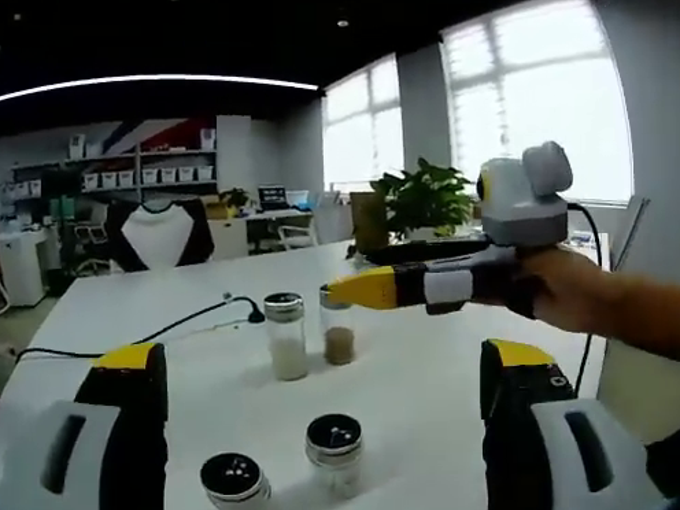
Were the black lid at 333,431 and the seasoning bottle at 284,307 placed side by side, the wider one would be the seasoning bottle.
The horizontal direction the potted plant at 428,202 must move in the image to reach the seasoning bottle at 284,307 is left.
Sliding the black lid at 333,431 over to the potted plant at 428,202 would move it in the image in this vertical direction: up.
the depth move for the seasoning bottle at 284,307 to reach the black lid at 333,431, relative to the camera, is closer
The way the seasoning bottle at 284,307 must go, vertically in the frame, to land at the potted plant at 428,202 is up.
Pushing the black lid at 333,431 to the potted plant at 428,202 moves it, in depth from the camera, farther
